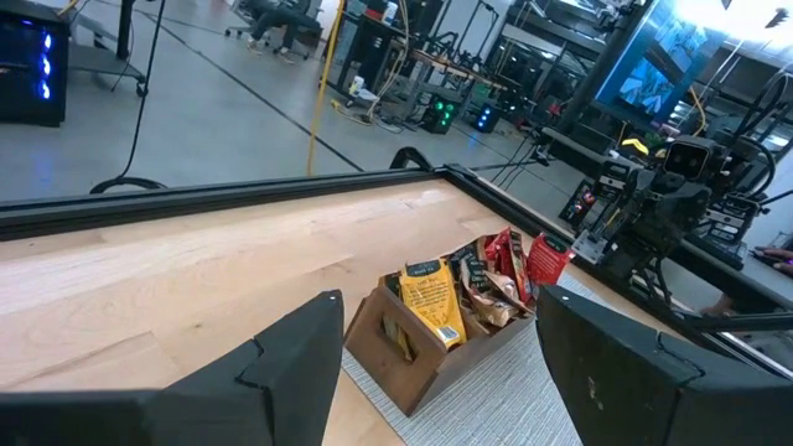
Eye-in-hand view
The z-distance from the camera to the yellow packet is 12.0 in.
The gripper is lined up with the tray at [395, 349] once it moves 0.5 in to the left and 4.9 in down.
Pointing the TCP at the yellow packet means moving it in the image down.
Along the gripper's pointing direction, the tray lies ahead of the fingertips by 5.6 in.
